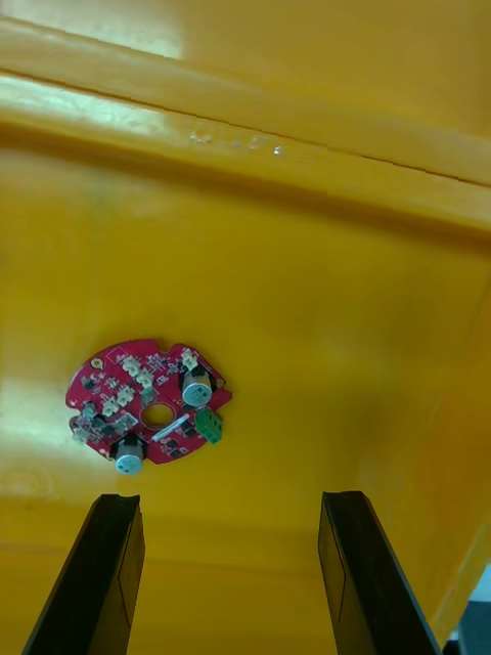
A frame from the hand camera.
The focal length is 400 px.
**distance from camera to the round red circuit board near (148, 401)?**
233 millimeters

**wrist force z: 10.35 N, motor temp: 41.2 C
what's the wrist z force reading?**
10.35 N

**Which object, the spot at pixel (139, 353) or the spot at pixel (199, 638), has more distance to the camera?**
the spot at pixel (199, 638)

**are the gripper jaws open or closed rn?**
The jaws are open, with a wide gap between them.

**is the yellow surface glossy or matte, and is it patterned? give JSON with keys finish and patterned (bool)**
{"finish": "glossy", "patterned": false}

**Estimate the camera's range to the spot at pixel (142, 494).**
269 millimeters

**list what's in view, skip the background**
red circuit board, two black gripper fingers

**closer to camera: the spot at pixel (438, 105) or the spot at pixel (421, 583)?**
the spot at pixel (438, 105)

